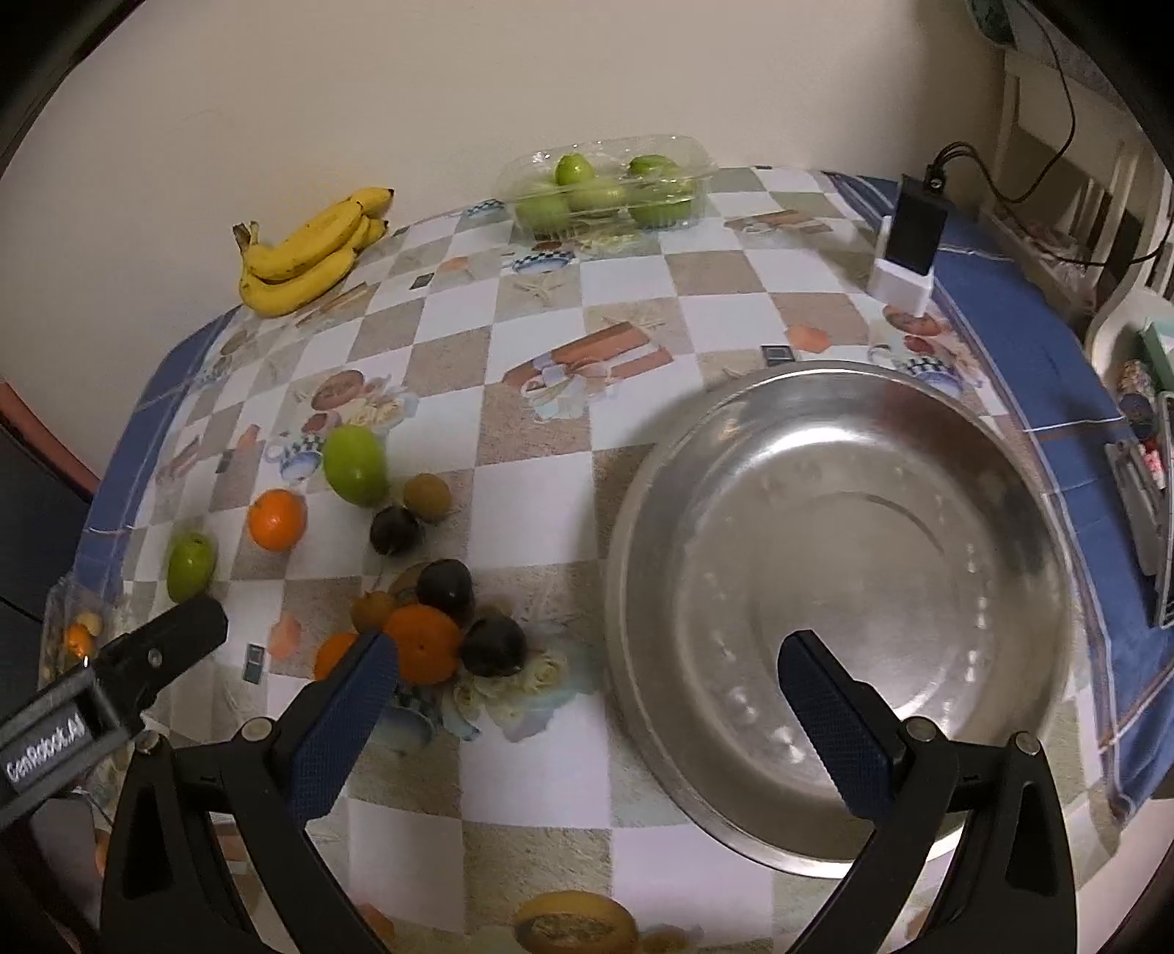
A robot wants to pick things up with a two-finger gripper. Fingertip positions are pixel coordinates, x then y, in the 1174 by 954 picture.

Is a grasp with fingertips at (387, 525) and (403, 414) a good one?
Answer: No

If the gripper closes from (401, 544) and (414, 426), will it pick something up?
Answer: No

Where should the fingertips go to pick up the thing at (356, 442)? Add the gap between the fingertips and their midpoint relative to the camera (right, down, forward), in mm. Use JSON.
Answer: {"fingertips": [[332, 511], [398, 436]], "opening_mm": 61, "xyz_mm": [-132, -19, 246]}

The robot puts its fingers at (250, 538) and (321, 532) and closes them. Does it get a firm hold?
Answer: Yes

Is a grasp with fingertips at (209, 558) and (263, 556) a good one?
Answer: No

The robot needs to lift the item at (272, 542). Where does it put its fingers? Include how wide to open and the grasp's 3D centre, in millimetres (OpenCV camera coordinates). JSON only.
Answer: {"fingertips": [[264, 567], [308, 487]], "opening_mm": 61, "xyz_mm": [-191, 14, 241]}

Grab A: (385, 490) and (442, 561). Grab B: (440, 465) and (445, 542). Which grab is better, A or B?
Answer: B

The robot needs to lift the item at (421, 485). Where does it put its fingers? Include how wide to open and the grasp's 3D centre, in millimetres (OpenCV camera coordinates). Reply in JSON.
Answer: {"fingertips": [[365, 567], [464, 472]], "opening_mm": 75, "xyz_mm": [-91, 8, 228]}

